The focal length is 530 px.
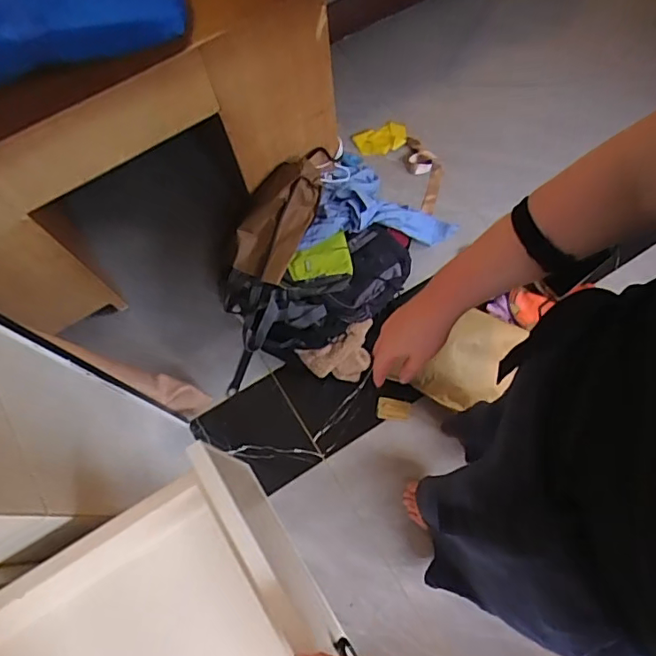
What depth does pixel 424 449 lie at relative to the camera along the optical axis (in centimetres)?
142.4

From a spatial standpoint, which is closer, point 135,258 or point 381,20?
point 135,258

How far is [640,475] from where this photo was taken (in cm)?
37.3

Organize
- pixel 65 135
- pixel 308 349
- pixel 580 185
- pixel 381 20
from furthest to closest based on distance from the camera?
1. pixel 381 20
2. pixel 308 349
3. pixel 65 135
4. pixel 580 185

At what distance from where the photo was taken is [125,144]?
1.178 meters

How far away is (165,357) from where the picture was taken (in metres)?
1.626

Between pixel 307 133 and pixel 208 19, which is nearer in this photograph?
pixel 208 19

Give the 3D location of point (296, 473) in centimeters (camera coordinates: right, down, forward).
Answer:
(-8.1, 39.1, 144.4)

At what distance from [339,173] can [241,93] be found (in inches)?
16.92

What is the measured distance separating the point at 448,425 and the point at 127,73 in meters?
1.024

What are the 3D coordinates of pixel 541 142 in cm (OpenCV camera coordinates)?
(67.1, -58.4, 161.5)

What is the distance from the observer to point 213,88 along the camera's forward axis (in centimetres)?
124.8

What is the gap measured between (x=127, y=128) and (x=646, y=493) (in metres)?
1.158

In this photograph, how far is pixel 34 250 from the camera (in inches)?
49.97

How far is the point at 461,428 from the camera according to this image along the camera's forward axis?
48.39 inches

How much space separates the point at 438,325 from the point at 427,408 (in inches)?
36.43

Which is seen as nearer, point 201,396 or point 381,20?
point 201,396

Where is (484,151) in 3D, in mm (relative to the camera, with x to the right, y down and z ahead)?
(498, -557, 1644)

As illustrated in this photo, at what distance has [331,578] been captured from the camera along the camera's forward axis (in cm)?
132.9

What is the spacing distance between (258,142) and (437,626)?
1.329 m

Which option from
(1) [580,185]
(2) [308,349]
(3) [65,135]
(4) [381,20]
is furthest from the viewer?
(4) [381,20]

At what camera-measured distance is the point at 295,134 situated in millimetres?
1509

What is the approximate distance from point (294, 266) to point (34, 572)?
103.8cm
